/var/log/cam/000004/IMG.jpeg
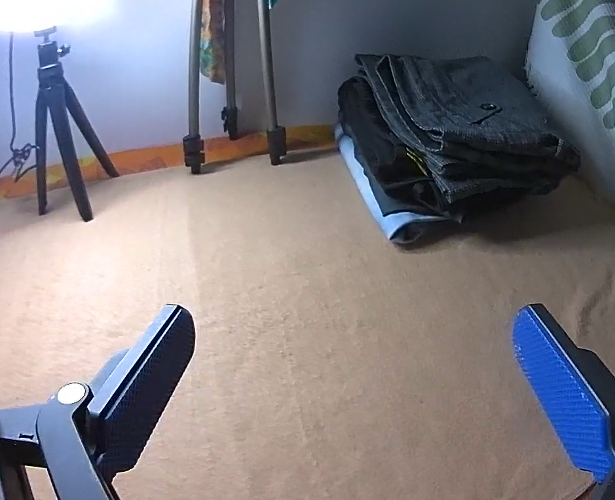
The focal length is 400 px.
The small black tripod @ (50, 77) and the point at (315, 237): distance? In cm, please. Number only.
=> 34.4
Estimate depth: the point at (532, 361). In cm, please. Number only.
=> 9.3
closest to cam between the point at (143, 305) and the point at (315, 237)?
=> point at (143, 305)
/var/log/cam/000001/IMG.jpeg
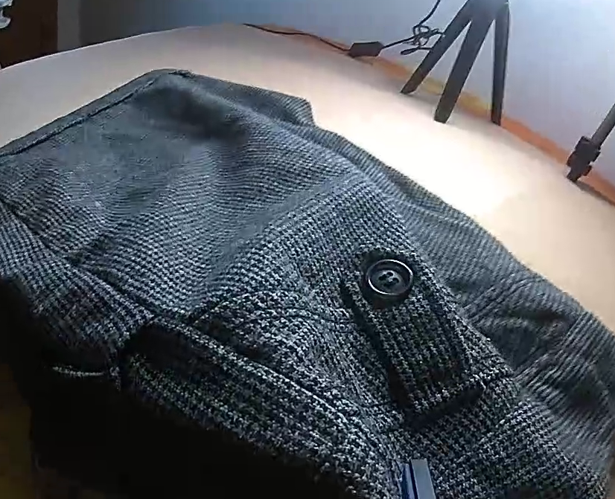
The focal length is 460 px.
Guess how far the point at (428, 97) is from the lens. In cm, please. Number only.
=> 53.2
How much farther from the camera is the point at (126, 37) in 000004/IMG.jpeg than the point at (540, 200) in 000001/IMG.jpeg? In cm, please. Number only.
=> 6.3
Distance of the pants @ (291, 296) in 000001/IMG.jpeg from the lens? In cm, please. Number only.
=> 13.1
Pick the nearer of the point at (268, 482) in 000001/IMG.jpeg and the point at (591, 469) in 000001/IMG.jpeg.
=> point at (268, 482) in 000001/IMG.jpeg
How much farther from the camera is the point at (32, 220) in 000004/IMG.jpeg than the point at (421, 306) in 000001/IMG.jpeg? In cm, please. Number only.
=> 27.8
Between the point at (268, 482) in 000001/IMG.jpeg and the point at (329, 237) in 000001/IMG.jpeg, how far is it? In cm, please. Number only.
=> 8.9
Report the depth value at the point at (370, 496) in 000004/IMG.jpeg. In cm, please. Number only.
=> 22.7
